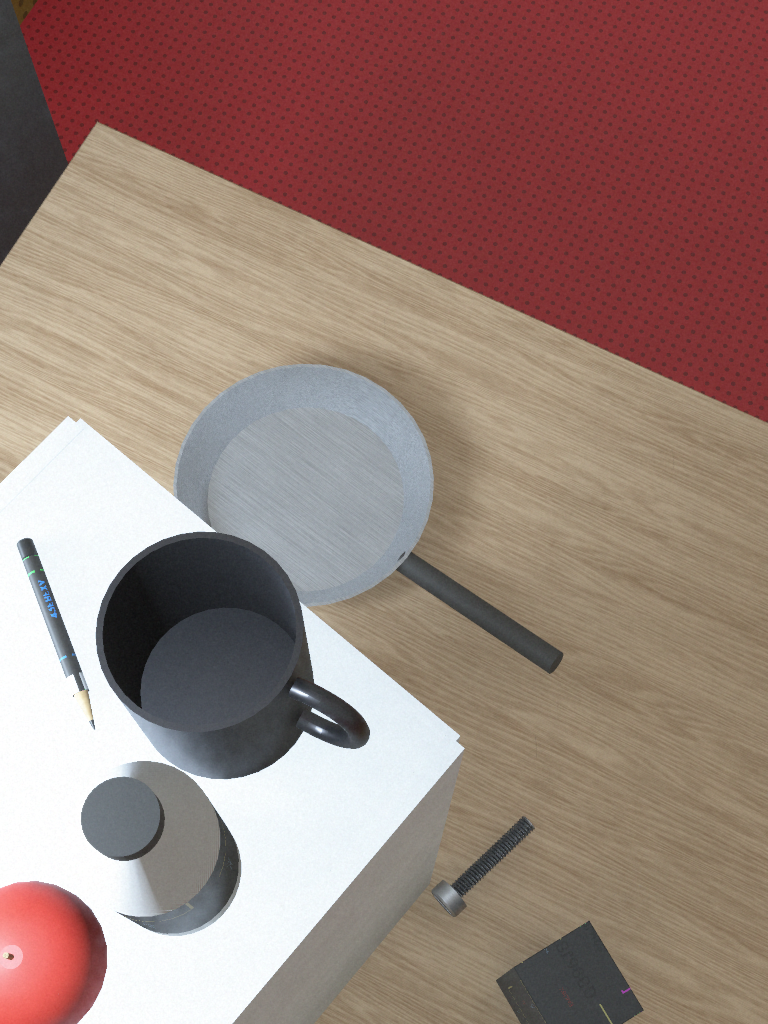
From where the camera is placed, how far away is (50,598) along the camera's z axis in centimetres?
77.1

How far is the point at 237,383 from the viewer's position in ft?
4.700

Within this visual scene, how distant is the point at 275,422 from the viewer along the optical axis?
1.464 m

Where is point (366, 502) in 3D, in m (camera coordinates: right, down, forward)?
(-0.017, -0.009, 1.436)

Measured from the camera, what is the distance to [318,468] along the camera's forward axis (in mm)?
1447

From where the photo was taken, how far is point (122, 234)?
1539 millimetres

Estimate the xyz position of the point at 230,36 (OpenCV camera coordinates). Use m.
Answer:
(-0.244, -0.757, 2.418)

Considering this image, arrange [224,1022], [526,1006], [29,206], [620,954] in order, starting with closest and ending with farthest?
[224,1022]
[526,1006]
[620,954]
[29,206]

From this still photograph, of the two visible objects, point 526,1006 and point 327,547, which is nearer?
point 526,1006

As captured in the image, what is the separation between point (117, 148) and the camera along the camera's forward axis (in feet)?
5.161

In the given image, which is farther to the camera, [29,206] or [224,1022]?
[29,206]

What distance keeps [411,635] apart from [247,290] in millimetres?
391

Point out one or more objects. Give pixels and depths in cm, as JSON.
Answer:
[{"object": "pan", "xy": [327, 489], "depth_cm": 144.0}, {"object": "box", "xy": [570, 984], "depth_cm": 111.0}]

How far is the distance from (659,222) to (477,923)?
131.6 cm

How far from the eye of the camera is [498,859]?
4.290 ft

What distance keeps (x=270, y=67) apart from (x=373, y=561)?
124.6 centimetres

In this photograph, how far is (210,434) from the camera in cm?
143.5

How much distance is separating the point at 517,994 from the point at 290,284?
0.718 m
